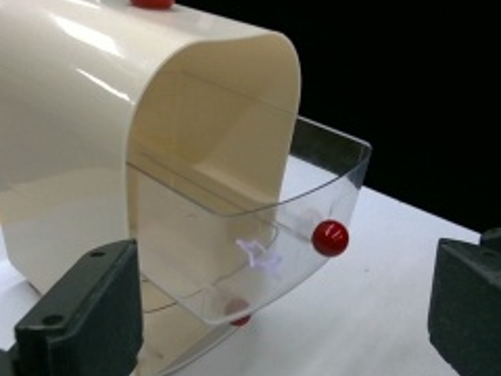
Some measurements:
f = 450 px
Q1. How wide is the red knob where the fingers would close on it?
A1. 1.6 centimeters

Q2. Could you estimate how far the red knob is from the camera?
[A] 30.5 centimeters
[B] 14.2 centimeters
[C] 44.9 centimeters
[D] 20.8 centimeters
A2. [D] 20.8 centimeters

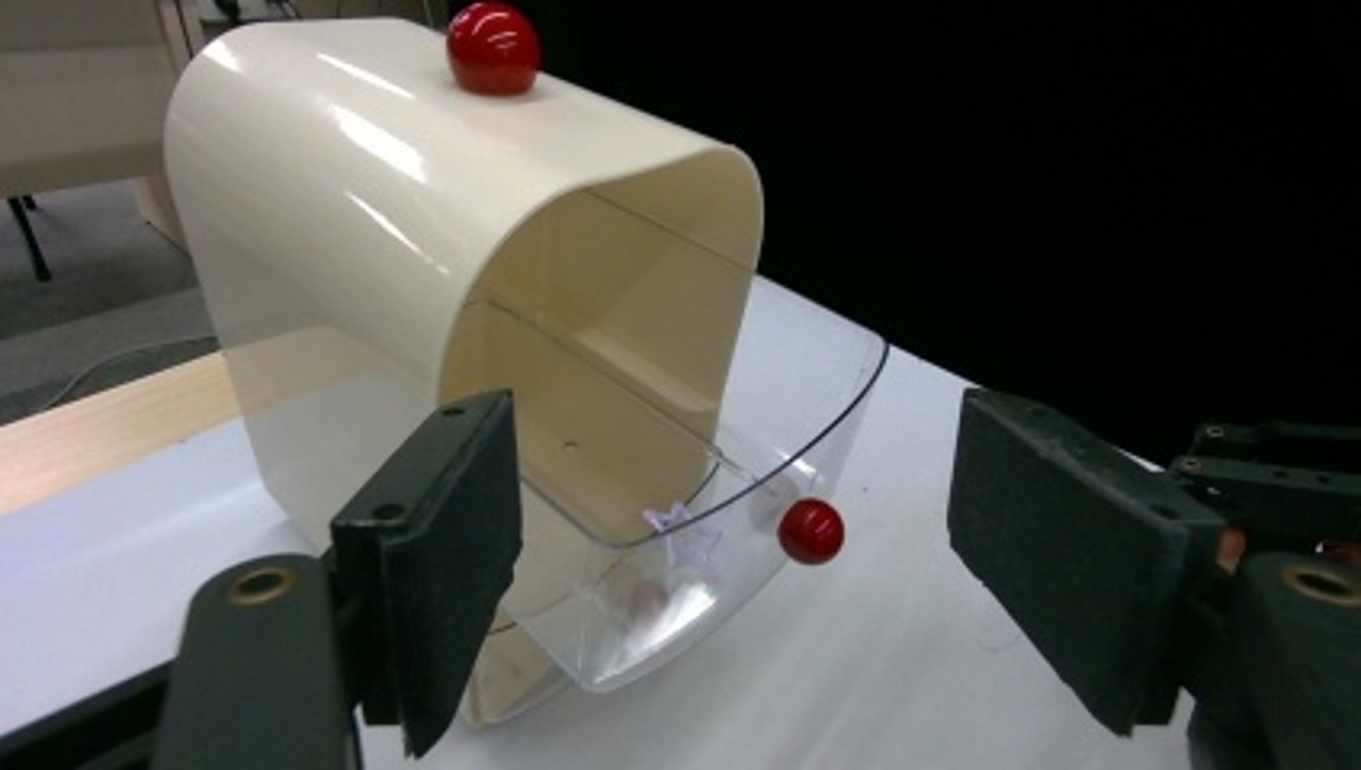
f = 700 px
Q3. How wide is the small red knob where the fingers would close on it?
A3. 1.5 centimeters

Q4. Could you estimate how far the small red knob is from the camera?
[A] 10.8 centimeters
[B] 4.0 centimeters
[C] 6.6 centimeters
[D] 17.8 centimeters
A4. [D] 17.8 centimeters

